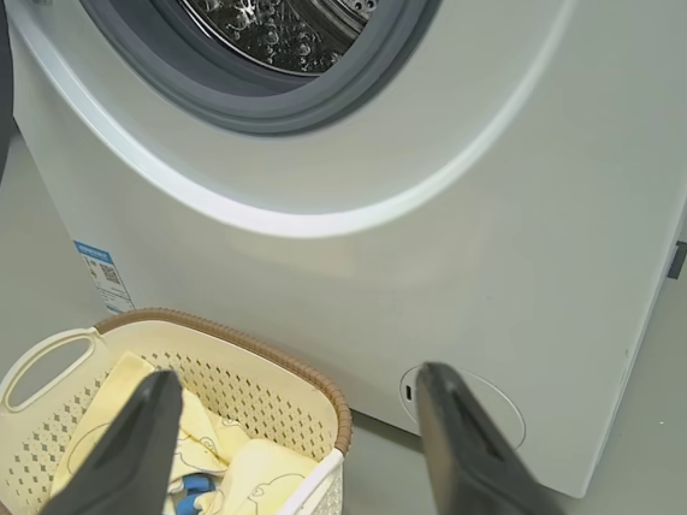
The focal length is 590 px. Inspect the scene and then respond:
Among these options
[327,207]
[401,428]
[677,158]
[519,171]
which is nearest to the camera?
[677,158]

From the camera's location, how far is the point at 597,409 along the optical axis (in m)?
0.42

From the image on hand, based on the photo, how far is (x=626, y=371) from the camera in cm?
39.8

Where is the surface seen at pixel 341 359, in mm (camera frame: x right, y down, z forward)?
(-3, 94, 546)

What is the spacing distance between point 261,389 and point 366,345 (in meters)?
0.10

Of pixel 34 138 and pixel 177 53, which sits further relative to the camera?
pixel 34 138

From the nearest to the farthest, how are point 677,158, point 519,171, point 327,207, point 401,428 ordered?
point 677,158
point 519,171
point 327,207
point 401,428

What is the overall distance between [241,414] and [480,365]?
24.1 cm

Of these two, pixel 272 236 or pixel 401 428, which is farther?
pixel 401 428

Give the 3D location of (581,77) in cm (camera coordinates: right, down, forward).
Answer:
(11.4, -8.6, 30.5)

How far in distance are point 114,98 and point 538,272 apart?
15.12 inches

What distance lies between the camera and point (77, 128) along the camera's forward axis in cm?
54.8

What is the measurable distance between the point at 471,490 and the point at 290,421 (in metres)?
0.45

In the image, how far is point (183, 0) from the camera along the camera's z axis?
0.49 metres

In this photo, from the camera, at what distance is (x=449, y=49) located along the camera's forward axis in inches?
13.77

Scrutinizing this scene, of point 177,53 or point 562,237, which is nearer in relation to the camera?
point 562,237

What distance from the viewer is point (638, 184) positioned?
0.32 m

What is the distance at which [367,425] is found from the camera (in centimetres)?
59.9

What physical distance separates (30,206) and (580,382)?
39.33 inches

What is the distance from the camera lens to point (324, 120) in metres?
0.43

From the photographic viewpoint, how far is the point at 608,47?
0.958 ft

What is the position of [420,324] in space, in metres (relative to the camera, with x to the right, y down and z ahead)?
(0.058, 0.052, 0.463)

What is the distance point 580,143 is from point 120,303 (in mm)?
571
